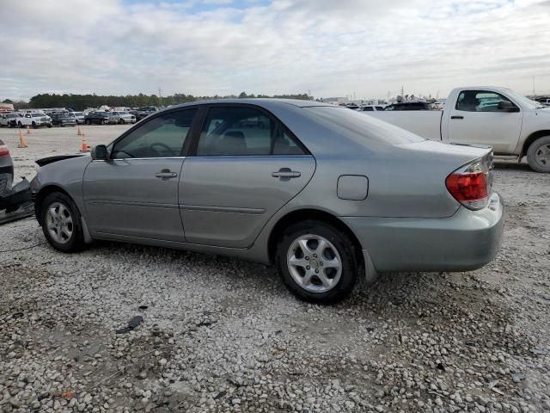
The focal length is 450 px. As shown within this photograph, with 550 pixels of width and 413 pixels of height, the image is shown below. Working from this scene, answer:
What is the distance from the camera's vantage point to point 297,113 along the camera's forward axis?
3.51m

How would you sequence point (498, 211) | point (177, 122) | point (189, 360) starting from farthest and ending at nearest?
point (177, 122)
point (498, 211)
point (189, 360)

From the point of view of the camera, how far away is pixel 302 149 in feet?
11.0

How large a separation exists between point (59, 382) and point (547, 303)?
3.42 meters

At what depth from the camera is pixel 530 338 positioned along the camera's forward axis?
2.91 meters

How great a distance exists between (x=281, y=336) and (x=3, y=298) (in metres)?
2.36

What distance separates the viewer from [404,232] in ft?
9.86

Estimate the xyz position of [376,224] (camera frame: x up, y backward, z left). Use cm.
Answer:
(-12, -306, -70)

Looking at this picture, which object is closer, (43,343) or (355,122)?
(43,343)

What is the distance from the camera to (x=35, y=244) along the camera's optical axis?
16.7 ft

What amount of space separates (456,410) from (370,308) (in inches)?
45.5

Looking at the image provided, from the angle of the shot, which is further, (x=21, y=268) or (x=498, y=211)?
(x=21, y=268)

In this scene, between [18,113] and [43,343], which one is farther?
[18,113]

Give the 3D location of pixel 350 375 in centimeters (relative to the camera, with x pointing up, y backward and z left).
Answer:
(-98, -260, -44)

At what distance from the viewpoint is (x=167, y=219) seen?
13.0 feet

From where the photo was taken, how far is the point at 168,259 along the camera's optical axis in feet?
14.8

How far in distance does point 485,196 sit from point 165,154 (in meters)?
2.66

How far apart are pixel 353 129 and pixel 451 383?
186cm

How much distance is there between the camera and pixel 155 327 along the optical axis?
3.17 m

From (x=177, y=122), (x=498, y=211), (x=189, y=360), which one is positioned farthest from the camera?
(x=177, y=122)

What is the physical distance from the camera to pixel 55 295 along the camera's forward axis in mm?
3703

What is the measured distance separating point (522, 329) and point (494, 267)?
1205 mm

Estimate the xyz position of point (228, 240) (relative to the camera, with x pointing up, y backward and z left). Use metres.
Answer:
(-0.28, -3.70, 0.39)
